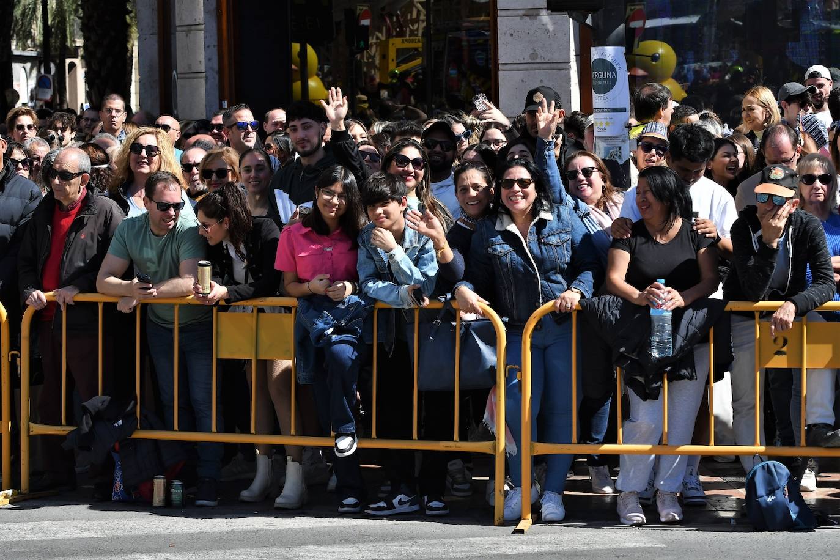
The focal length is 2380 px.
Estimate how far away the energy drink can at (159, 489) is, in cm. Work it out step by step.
Edge pixels: (159, 475), (159, 506)
Actual size ~ 18.9 cm
Size in pixels = 506 - 475 = 31 px
Depth = focal length * actual size / size in pixels = 2380 * 18.9 / 31 = 1451.0 cm
